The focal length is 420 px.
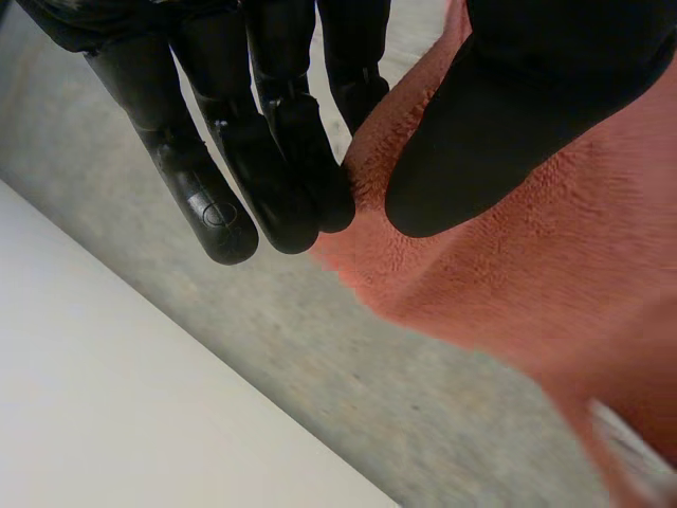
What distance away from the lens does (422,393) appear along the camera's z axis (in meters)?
0.575

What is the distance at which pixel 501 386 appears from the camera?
0.541m

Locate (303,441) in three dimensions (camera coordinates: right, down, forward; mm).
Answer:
(-55, 279, 625)

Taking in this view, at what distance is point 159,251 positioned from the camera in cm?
77.5

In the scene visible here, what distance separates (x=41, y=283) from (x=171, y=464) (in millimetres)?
413

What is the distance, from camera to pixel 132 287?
79.6 cm

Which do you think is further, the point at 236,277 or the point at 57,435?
the point at 236,277

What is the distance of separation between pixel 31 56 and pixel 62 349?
2.389ft

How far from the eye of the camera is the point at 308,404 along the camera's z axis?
635 millimetres

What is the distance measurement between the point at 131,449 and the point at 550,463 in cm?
54.0

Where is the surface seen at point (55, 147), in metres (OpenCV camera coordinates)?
(-0.615, -0.238, 0.890)

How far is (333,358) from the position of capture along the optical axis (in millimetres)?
628

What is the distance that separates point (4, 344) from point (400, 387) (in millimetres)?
576

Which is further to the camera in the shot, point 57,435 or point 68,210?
point 68,210

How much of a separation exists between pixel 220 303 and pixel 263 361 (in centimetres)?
12.9

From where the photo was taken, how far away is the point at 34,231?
83.3 cm

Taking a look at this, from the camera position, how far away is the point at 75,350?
638 mm

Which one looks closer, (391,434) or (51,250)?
(391,434)

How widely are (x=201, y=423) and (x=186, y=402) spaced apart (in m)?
0.044

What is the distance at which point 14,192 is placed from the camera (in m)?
0.922

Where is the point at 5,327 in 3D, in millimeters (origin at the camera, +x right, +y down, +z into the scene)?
(-505, 106, 622)
